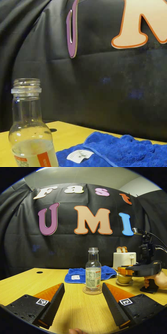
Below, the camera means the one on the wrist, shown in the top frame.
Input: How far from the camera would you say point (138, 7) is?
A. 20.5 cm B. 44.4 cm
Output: B
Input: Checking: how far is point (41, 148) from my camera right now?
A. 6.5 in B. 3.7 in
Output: A
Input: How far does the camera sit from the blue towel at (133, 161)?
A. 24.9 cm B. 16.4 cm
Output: A
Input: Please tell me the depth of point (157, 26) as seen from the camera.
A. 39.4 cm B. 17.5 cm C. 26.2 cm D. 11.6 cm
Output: A
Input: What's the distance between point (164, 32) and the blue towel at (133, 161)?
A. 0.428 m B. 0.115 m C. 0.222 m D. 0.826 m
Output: A
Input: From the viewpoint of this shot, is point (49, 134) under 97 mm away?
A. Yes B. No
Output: B
